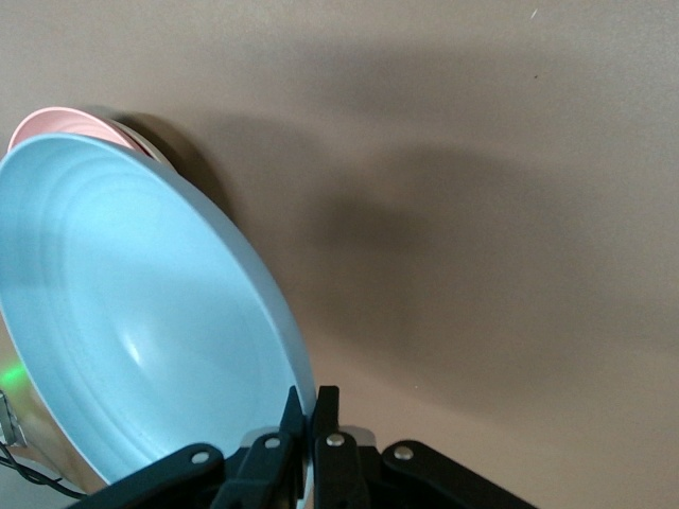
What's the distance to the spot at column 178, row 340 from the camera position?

187 mm

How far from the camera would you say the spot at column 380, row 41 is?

245 mm

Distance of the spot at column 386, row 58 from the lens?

248 mm

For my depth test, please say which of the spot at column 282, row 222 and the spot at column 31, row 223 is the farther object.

The spot at column 282, row 222

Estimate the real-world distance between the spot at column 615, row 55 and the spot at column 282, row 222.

234 mm

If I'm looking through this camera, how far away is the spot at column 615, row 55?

204 mm

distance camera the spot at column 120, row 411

211 mm

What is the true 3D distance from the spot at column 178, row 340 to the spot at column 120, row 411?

63 mm

